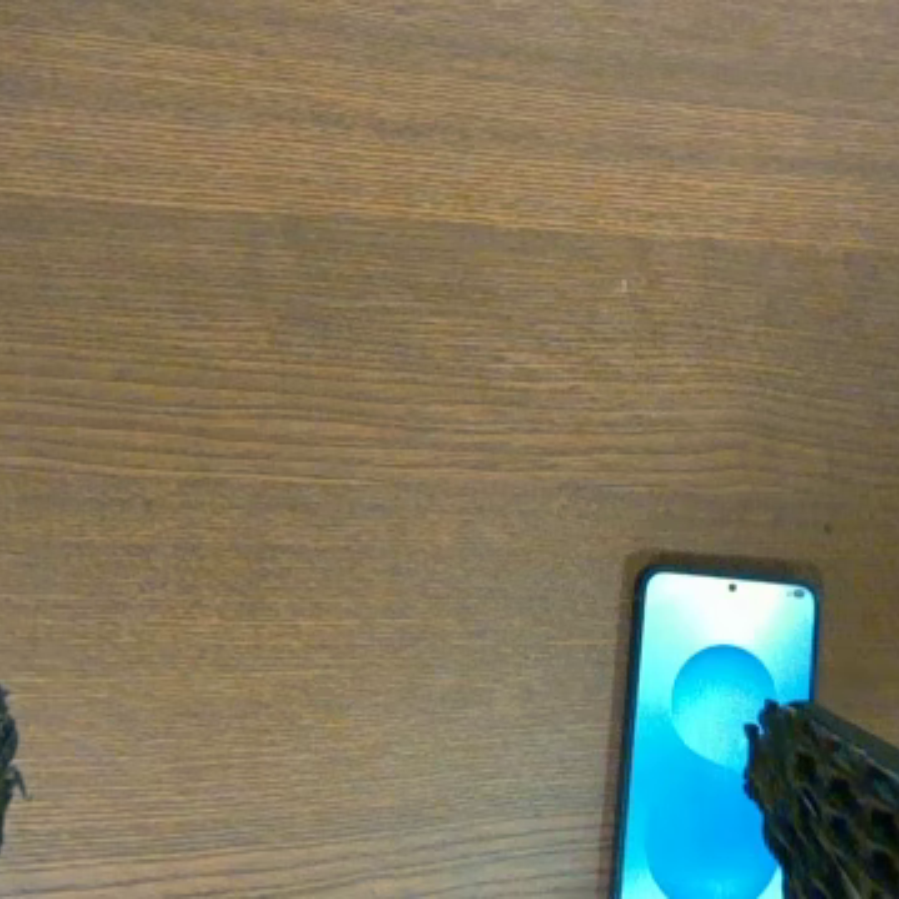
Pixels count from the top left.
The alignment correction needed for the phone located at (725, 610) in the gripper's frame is 132 mm to the right and 127 mm down.
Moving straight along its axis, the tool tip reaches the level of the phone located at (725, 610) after 192 mm.
